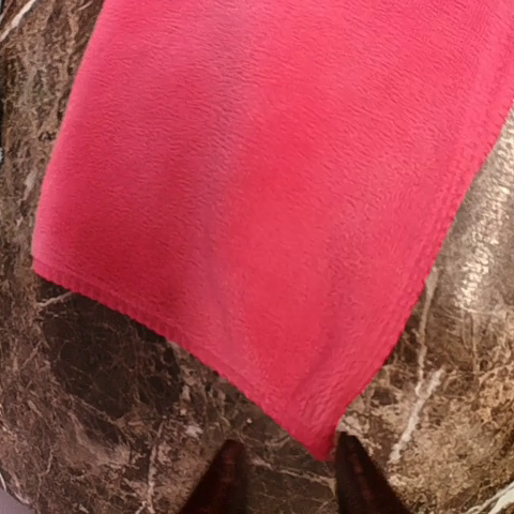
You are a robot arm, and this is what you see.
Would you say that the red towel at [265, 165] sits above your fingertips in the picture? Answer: yes
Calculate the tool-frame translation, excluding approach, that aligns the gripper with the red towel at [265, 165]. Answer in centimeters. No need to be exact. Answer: left: 1, then up: 7
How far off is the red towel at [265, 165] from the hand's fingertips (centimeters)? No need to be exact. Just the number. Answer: 8
